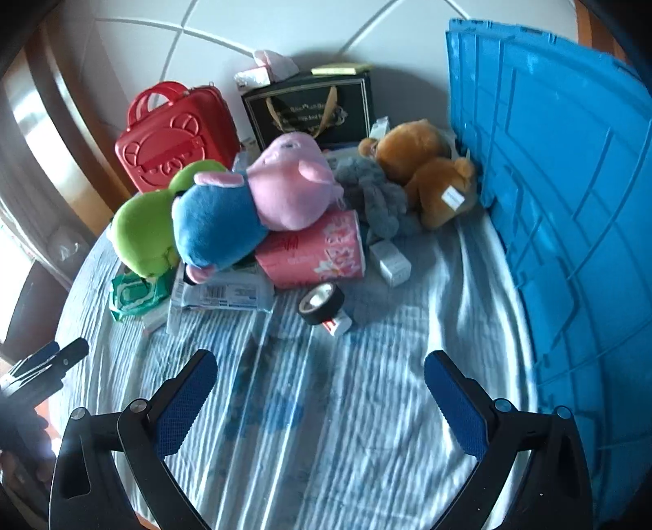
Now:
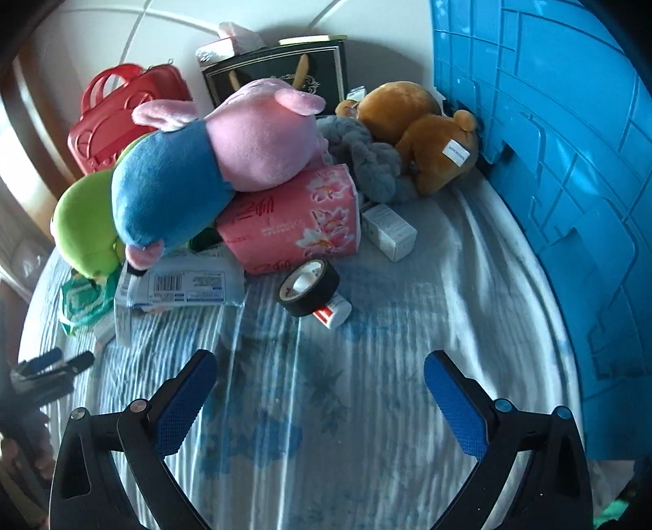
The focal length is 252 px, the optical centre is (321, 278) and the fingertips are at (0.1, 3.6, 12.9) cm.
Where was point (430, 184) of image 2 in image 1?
[432, 221]
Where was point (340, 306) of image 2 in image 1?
[343, 320]
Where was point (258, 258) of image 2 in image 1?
[285, 278]
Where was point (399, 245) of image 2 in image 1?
[395, 276]
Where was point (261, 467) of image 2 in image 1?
[270, 433]
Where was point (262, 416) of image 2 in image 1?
[276, 395]
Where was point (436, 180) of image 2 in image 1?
[437, 219]
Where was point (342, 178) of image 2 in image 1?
[350, 224]
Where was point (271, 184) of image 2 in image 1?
[296, 230]
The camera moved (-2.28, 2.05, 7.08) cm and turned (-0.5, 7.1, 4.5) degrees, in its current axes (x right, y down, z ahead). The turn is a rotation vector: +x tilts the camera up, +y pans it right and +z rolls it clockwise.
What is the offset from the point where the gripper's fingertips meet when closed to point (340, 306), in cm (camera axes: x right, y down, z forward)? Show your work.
Match in image 1: (343, 320)
Lens distortion: small
Corrected for the turn = (343, 320) rotated by (0.5, -7.1, -4.5) degrees = (315, 317)
Disparity in x = 315 - 340 = -25 px
Pixels from centre = 315 - 321 = -6 px
Depth = (focal length × move right - pixels from centre × move ahead) / disparity = (252 × (-2.28) - (-6) × 7.08) / (-25) = (-574.56 - (-42.48)) / (-25) = -532.08 / (-25) = 21.3 cm
Right of the camera = (x - centre x) × depth / focal length = (340 - 321) × 21.3 / 252 = 1.6 cm
Down from the camera = (y - centre y) × depth / focal length = (306 - 278) × 21.3 / 252 = 2.4 cm
Offset = (right, down, depth) - fingertips = (1.6, 2.4, 21.3) - (0.1, 3.6, 12.9) = (1.5, -1.2, 8.4) cm
If I closed now, would that point be between the fingertips? no
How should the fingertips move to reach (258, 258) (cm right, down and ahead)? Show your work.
Match in image 1: (285, 278)
Lens distortion: small
Corrected for the turn = (285, 278) rotated by (0.5, -7.1, -4.5) degrees = (252, 280)
Disparity in y = 280 - 258 = 22 px
Pixels from centre = 280 - 278 = 2 px
Depth = (focal length × move down - pixels from centre × move ahead) / disparity = (252 × 2.05 - 2 × 7.08) / 22 = (516.6 - 14.16) / 22 = 502.44 / 22 = 22.8 cm
Right of the camera = (x - centre x) × depth / focal length = (258 - 321) × 22.8 / 252 = -5.7 cm
Down from the camera = (y - centre y) × depth / focal length = (258 - 278) × 22.8 / 252 = -1.8 cm
Offset = (right, down, depth) - fingertips = (-5.7, -1.8, 22.8) - (0.1, 3.6, 12.9) = (-5.8, -5.4, 9.9) cm
If I closed now, would that point be between the fingertips? no
